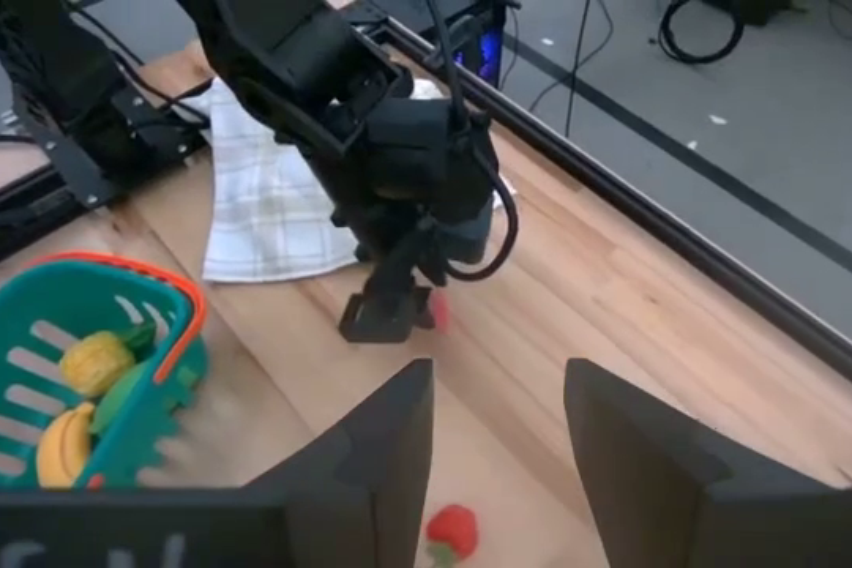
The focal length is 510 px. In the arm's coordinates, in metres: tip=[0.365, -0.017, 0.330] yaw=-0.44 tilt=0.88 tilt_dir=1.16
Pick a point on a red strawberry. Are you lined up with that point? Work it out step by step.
Red strawberry: pixel (453, 535)
Spot straight below the gripper: (486, 525)
Gap right in the picture ≈ -0.024 m
Gap up in the picture ≈ -0.009 m
Picture right, in the arm's axes = (cos(yaw), sin(yaw)) = (cos(-0.44), sin(-0.44)) = (0.905, -0.426)
Picture up, in the arm's axes = (-sin(yaw), cos(yaw)) = (0.426, 0.905)
Move = gap right × picture right + gap up × picture up = -0.024 × (0.905, -0.426) + (-0.009) × (0.426, 0.905) = (-0.026, 0.002) m
Target = tip + move = (0.365, -0.017) + (-0.026, 0.002) = (0.339, -0.015) m
Length of the move = √((-0.026)² + 0.002²) = 0.026 m
Lined up (within 0.02 m)? 0.026 ≥ 0.02, so no
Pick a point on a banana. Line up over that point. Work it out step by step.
Banana: pixel (60, 455)
Spot straight below the gripper: (486, 525)
Gap right in the picture ≈ -0.332 m
Gap up in the picture ≈ 0.044 m
Picture right, in the arm's axes = (cos(yaw), sin(yaw)) = (cos(-0.44), sin(-0.44)) = (0.905, -0.426)
Picture up, in the arm's axes = (-sin(yaw), cos(yaw)) = (0.426, 0.905)
Move = gap right × picture right + gap up × picture up = -0.332 × (0.905, -0.426) + 0.044 × (0.426, 0.905) = (-0.282, 0.181) m
Target = tip + move = (0.365, -0.017) + (-0.282, 0.181) = (0.083, 0.164) m
Length of the move = √((-0.282)² + 0.181²) = 0.335 m
Already lined up (within 0.02 m)? 0.335 ≥ 0.02, so no
